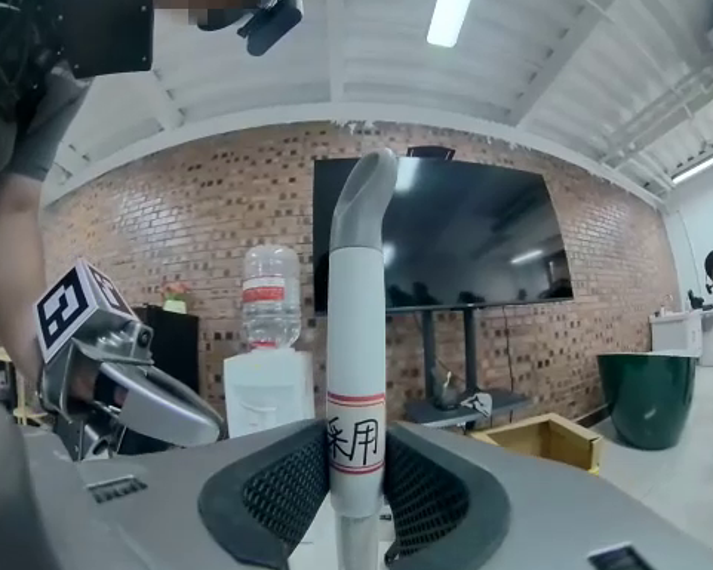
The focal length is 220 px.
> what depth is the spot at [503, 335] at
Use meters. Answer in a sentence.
The estimated depth of the spot at [503, 335] from the camera is 1.31 m.
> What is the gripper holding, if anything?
The gripper is holding an upright white rod-like object with a curved grey end and a label with black characters.
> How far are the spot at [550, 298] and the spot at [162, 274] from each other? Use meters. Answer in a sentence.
Taking depth into account, the spot at [550, 298] and the spot at [162, 274] are 2.36 m apart.
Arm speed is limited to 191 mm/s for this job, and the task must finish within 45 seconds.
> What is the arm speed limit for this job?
The arm speed limit is 191 mm/s.
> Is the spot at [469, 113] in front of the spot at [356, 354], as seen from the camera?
Nope
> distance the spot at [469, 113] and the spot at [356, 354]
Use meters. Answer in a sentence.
The straight-line distance between the spot at [469, 113] and the spot at [356, 354] is 2.82 m.
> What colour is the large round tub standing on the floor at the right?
Dark green
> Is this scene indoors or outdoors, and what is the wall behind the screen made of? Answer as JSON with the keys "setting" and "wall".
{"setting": "indoors", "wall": "brick"}
